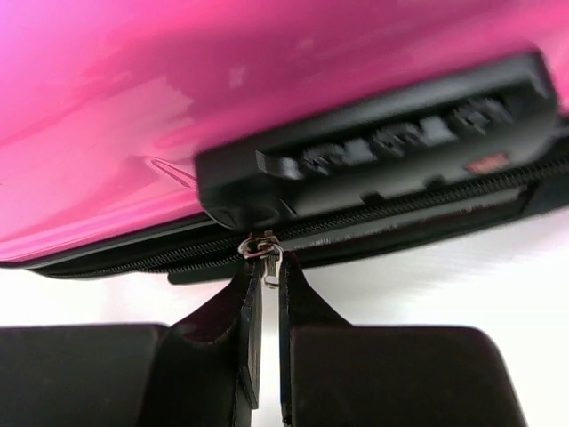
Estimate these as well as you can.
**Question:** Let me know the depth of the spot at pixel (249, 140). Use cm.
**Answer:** 10.0 centimeters.

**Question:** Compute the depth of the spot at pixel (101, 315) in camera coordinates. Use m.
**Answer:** 0.286 meters.

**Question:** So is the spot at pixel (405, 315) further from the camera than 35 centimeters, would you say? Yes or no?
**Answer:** No.

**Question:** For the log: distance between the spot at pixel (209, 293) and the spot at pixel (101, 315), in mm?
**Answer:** 98 millimeters.

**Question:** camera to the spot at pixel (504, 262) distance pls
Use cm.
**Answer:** 21.9 centimeters.

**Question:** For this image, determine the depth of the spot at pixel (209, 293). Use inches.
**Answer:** 10.5 inches.

